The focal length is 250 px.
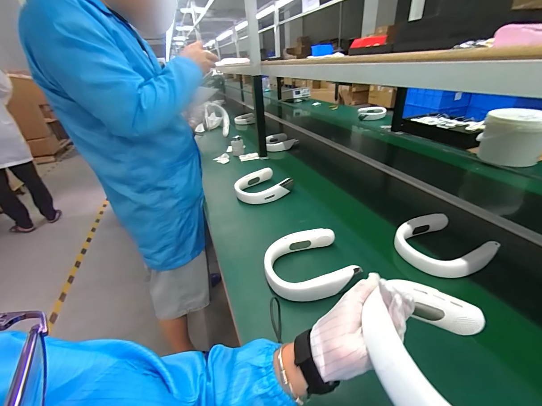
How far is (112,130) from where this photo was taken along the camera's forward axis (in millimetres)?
635

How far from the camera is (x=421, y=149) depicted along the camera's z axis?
1470 millimetres

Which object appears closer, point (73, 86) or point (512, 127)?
point (73, 86)

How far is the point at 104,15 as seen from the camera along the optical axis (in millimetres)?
606

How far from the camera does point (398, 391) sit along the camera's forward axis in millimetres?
235

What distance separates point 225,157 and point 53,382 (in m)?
1.26

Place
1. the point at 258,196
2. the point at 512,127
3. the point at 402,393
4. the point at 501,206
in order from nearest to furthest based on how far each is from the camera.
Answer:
the point at 402,393 → the point at 258,196 → the point at 512,127 → the point at 501,206

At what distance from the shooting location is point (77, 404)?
0.19 meters

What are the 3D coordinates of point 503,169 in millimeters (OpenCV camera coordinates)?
(1034, -150, 1123)

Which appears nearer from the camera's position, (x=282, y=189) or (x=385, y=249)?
(x=385, y=249)

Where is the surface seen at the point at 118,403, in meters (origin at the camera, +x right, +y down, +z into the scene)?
(-0.126, 0.165, 0.208)

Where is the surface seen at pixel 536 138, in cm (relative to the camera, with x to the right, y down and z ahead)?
(106.0, -25.9, 100.8)

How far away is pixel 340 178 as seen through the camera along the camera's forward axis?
1.49m

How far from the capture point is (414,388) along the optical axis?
0.755ft

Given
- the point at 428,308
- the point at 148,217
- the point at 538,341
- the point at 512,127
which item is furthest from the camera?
the point at 512,127

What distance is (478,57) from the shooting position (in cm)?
34.6

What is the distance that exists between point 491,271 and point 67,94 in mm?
1922

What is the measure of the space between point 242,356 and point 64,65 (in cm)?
66.4

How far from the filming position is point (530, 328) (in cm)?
46.7

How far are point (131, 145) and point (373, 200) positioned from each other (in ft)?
4.00

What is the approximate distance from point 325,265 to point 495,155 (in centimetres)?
102.6

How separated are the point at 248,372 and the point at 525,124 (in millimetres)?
1356

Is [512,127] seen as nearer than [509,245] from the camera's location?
Yes
